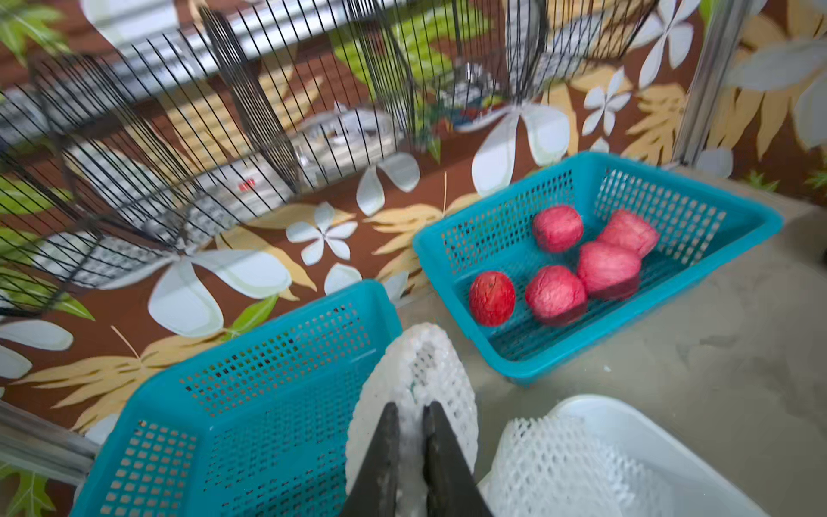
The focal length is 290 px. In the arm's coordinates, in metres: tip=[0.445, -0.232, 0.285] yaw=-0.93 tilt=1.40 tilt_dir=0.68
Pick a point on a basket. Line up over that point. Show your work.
Basket: pixel (250, 348)
Where the gripper would land: (411, 419)
Gap right in the image ~ -0.271 m
Gap up in the image ~ 0.199 m
Image right, in the arm's axes = (cos(yaw), sin(yaw)) = (cos(-0.93), sin(-0.93)) = (0.598, -0.802)
Image up, in the arm's axes = (-sin(yaw), cos(yaw)) = (0.802, 0.598)
Move = gap right * image right + gap up * image up = -0.271 * (0.598, -0.802) + 0.199 * (0.802, 0.598) = (-0.002, 0.336) m
Target = tip + move = (0.445, -0.232) + (-0.002, 0.336) = (0.443, 0.104) m
Distance to move = sqrt((-0.002)**2 + 0.336**2) = 0.336 m
Lined up already (within 0.02 m)? 0.336 >= 0.02, so no
